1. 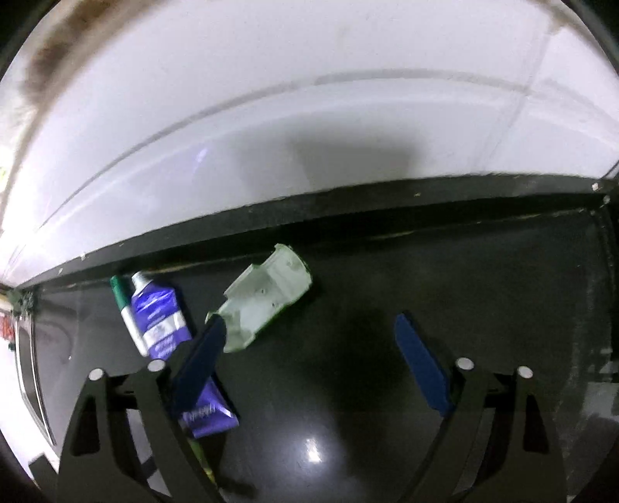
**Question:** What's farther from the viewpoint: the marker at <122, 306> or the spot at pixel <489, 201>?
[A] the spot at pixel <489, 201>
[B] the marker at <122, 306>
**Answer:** [B]

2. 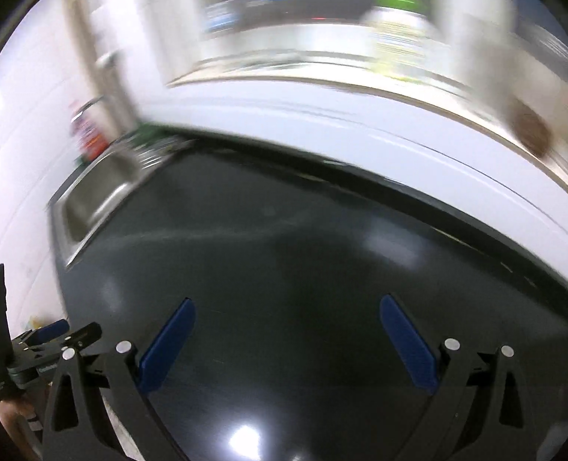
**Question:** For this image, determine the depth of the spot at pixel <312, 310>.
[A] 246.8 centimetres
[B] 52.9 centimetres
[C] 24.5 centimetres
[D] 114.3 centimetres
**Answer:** [C]

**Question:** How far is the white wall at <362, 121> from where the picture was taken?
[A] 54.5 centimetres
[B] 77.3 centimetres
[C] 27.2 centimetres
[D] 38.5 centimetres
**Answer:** [C]

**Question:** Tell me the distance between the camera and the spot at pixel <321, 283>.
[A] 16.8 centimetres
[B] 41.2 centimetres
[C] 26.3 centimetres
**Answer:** [C]

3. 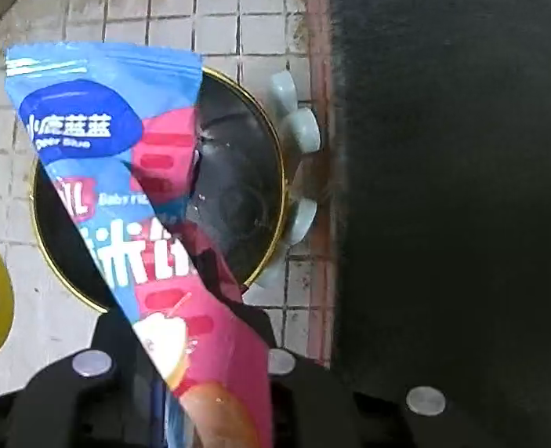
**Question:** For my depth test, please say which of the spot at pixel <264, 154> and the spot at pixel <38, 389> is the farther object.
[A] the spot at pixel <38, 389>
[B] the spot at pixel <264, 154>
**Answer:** [B]

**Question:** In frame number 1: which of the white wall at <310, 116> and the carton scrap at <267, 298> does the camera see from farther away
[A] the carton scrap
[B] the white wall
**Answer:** [A]

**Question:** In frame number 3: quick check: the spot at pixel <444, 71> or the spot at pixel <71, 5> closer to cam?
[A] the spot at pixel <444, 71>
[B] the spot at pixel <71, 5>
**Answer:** [A]

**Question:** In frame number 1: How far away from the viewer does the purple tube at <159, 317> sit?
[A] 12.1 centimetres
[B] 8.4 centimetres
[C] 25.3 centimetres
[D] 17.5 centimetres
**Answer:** [D]

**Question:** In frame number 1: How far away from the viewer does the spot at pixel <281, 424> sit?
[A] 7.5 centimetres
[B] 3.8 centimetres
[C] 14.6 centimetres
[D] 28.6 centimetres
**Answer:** [C]

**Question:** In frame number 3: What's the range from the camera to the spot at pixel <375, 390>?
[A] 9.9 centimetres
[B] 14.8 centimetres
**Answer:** [B]

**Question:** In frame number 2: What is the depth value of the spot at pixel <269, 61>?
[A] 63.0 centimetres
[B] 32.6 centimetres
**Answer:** [B]

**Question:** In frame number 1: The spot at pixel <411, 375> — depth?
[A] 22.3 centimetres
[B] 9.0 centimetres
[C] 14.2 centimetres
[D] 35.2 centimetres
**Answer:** [C]

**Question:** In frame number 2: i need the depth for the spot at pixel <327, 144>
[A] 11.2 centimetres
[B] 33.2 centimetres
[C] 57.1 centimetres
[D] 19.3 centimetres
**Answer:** [B]

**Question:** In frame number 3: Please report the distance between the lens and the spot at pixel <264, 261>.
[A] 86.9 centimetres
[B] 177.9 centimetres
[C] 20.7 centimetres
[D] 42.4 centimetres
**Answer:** [D]

